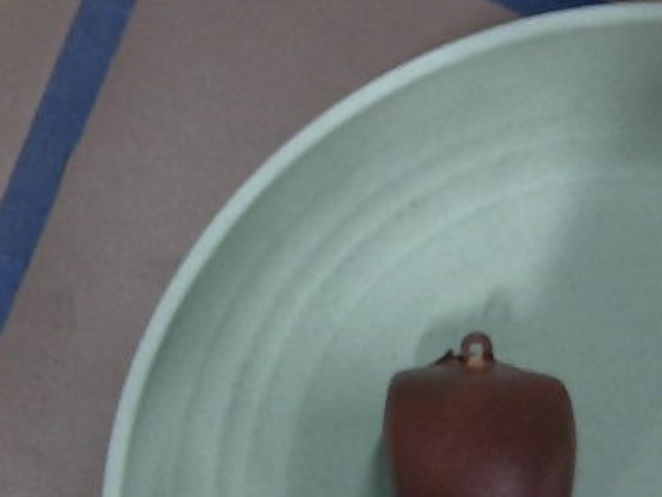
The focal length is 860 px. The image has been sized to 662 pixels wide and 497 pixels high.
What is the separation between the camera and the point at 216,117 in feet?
0.577

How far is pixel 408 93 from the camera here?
15.0 cm

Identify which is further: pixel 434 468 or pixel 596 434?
pixel 596 434

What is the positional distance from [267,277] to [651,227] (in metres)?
0.077

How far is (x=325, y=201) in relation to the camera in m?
0.161

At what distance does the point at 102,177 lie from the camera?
17.9 cm

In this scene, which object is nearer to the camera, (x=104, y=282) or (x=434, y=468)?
(x=434, y=468)

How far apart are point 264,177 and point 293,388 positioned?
4.8cm

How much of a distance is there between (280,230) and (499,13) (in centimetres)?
6.2

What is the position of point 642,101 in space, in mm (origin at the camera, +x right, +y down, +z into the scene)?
(59, -28, 158)

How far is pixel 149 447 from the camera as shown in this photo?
6.44 inches

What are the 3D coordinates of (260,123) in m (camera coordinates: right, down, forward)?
(-0.014, -0.025, 0.175)

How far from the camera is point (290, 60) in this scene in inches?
6.83

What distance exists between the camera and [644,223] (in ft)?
0.553

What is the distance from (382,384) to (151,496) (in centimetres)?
4.9

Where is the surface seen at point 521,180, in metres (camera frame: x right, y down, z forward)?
(0.038, -0.014, 0.168)

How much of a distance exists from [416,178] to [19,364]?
0.091 meters

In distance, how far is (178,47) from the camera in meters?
0.175

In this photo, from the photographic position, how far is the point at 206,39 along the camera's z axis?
174mm

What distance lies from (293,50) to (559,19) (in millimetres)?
55

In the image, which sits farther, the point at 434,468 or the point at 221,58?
the point at 221,58
